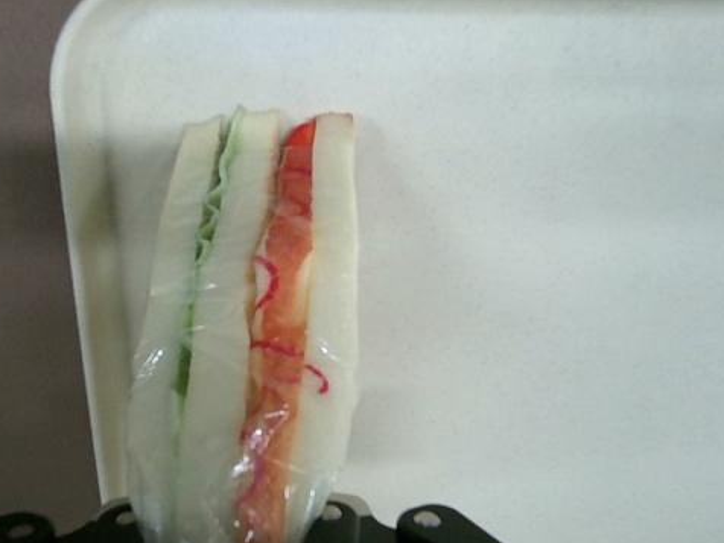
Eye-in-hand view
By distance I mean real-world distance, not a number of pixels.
Query: How far does the point at (414, 280) sit from the point at (711, 498)? Reply in plain English.
Result: Somewhere around 14.7 centimeters.
Query: What is the direct line distance between the point at (17, 498) and the point at (691, 542)? Reply in plain English.
Result: Just about 25.4 centimeters.
Query: Which of the point at (688, 537) or the point at (414, 280) is the shorter distance from the camera? Reply in plain English.
Result: The point at (414, 280) is the nearer one.
Query: please estimate depth for the point at (691, 542)
Reply in plain English.
Result: Estimated at 23.7 centimeters.
